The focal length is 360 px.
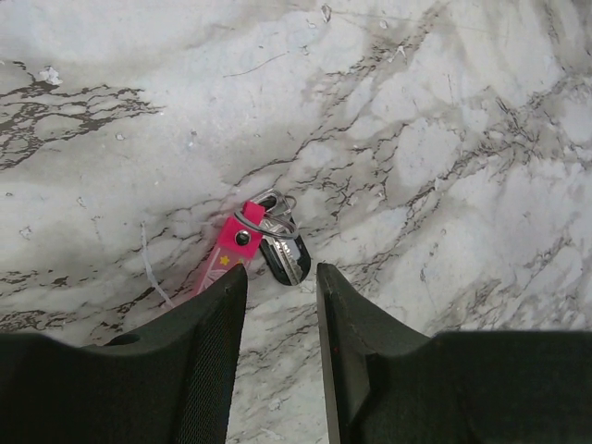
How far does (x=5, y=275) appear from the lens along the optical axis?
0.128 m

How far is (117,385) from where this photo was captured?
4.8 centimetres

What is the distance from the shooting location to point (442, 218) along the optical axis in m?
0.261

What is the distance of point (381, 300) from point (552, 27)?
0.288m

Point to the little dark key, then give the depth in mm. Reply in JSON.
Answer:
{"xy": [283, 261], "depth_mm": 188}

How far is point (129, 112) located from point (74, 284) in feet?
0.232

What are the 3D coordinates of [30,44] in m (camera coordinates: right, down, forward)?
(-0.093, -0.063, 0.124)

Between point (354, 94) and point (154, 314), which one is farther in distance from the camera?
point (354, 94)

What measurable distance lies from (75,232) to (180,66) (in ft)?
0.261

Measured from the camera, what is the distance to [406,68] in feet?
0.731

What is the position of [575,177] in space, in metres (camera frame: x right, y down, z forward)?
(0.291, -0.052, 0.378)

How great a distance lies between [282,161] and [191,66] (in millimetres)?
60

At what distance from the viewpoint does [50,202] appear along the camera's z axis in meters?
0.132

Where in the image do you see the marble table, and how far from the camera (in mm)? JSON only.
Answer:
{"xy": [444, 139], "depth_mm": 251}

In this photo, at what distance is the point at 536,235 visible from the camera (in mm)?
345

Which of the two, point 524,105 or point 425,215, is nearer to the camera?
point 425,215

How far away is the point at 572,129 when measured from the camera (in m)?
0.359

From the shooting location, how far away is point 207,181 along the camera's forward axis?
164mm

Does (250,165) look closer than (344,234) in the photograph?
Yes

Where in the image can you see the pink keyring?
(228, 252)
